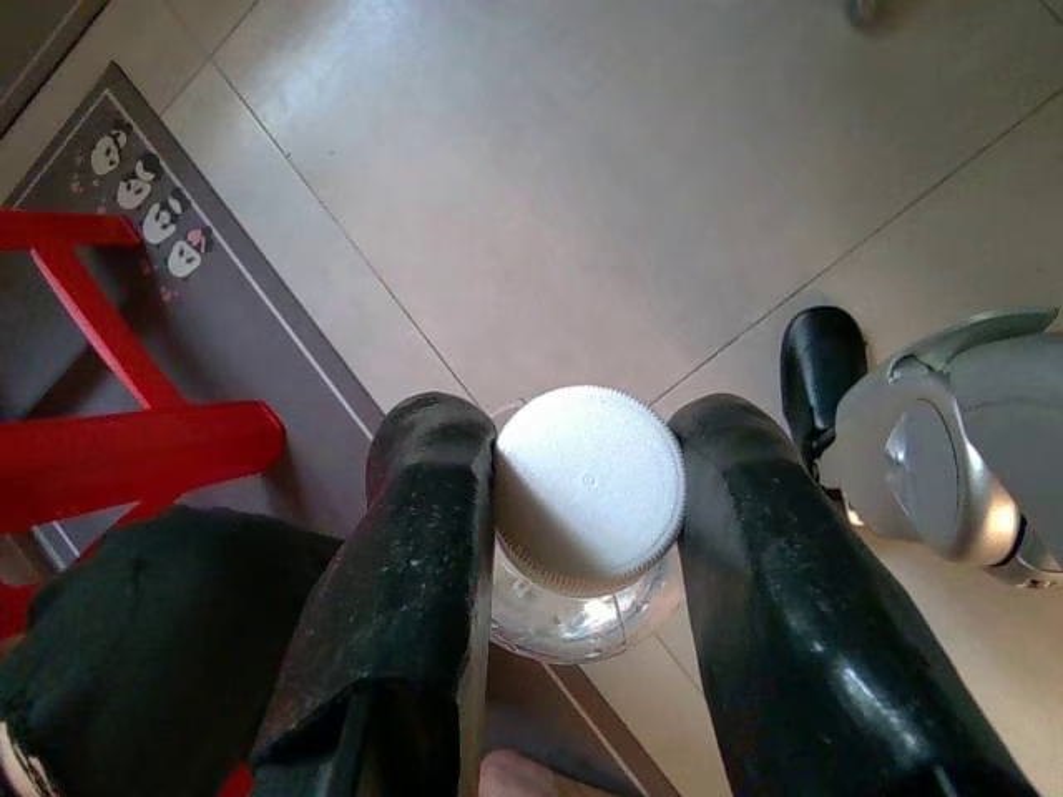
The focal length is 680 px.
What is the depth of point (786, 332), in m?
0.61
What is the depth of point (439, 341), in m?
0.70
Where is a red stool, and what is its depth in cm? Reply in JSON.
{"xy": [193, 455], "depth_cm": 64.9}
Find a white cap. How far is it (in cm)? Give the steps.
Location: (588, 465)
Edges: (590, 387), (590, 595)
Span in pixels = 595 - 387 = 208 px
Real span ≈ 2.8 cm
Distance = focal length · real span / span in pixels = 680 · 2.8 / 208 = 9.2 cm
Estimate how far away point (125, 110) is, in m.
0.78
